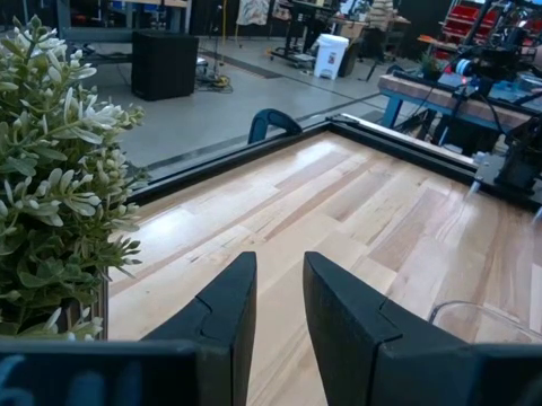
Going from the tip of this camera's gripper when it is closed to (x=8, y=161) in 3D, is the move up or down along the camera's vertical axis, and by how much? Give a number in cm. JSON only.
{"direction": "up", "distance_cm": 3.3}

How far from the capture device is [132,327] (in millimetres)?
284

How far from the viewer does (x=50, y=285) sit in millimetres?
117

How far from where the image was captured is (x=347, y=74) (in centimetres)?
544.7

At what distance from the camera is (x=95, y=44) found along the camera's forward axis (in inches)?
128.04

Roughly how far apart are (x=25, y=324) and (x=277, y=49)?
6.214 m

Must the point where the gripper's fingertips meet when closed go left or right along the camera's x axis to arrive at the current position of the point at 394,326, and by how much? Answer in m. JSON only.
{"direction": "right", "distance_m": 0.018}

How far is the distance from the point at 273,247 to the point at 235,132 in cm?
280.0

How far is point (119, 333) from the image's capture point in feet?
0.905

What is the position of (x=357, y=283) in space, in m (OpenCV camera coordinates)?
(0.020, 0.018, 0.084)

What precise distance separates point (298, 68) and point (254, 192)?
5.478 m

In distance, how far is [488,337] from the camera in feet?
1.177

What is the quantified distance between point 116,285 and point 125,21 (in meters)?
3.803

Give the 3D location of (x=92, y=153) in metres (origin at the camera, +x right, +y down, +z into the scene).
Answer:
(-0.068, -0.019, 0.135)

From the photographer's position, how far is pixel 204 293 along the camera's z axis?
7.6 centimetres

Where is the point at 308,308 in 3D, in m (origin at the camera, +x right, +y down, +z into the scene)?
(0.010, 0.028, 0.097)

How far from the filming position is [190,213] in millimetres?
433

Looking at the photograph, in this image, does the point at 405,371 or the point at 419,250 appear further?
the point at 419,250

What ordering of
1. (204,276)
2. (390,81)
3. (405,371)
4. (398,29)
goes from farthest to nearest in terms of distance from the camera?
(398,29) → (390,81) → (204,276) → (405,371)

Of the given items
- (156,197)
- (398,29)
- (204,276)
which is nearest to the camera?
(204,276)

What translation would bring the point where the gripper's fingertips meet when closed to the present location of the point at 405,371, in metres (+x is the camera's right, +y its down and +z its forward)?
(0.015, 0.004, -0.058)

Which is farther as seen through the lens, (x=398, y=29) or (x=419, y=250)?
(x=398, y=29)

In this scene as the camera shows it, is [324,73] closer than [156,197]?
No

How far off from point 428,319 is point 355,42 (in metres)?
5.324

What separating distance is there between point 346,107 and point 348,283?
4.583m

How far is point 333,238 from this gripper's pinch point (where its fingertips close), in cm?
35.2

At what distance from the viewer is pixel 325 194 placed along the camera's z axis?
1.800ft
